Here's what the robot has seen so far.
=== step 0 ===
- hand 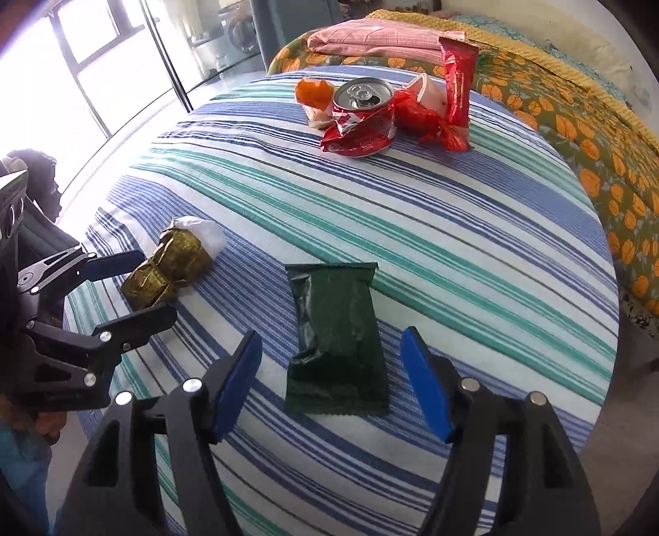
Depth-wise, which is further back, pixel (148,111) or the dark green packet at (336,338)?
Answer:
My answer is pixel (148,111).
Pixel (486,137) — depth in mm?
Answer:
Approximately 218 mm.
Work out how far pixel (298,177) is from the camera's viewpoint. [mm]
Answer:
Maybe 208 mm.
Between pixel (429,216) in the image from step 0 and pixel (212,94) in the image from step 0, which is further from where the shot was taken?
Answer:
Pixel (212,94) in the image from step 0 is further away.
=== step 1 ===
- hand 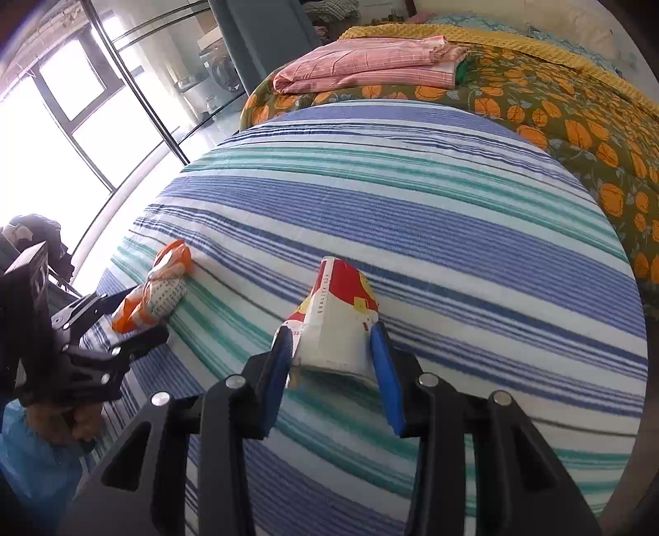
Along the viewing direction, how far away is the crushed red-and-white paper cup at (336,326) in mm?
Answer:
115 mm or so.
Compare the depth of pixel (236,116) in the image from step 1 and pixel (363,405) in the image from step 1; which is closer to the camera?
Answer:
Pixel (363,405) in the image from step 1 is closest.
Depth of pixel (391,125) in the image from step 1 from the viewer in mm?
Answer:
266 mm.
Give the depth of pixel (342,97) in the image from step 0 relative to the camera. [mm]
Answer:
The camera is 186 mm from pixel (342,97) in the image from step 0.
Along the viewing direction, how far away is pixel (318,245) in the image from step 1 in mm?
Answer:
Looks like 192 mm.
